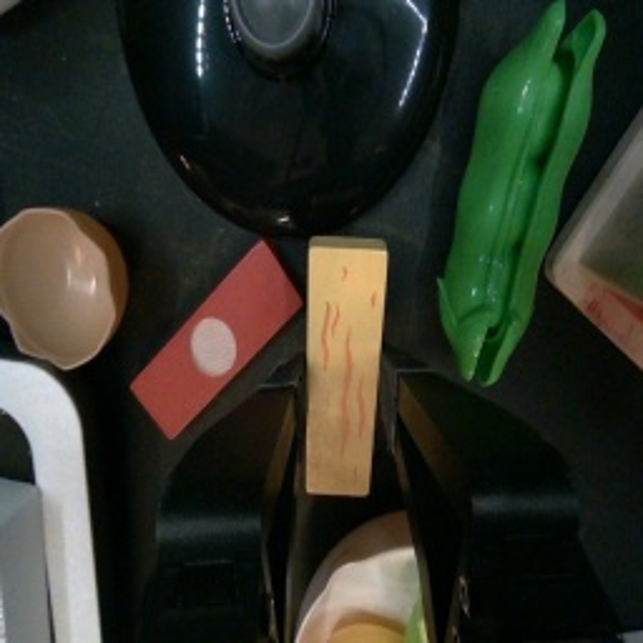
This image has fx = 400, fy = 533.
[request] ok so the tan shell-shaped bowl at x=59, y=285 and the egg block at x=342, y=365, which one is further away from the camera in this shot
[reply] It's the tan shell-shaped bowl.
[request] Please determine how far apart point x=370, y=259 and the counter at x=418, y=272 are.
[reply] Estimated: 4.7 cm.
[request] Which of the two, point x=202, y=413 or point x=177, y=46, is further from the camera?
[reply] Point x=202, y=413, it's more distant.
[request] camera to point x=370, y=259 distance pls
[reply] About 11.9 cm.
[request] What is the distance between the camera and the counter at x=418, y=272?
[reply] Close to 15.9 cm.
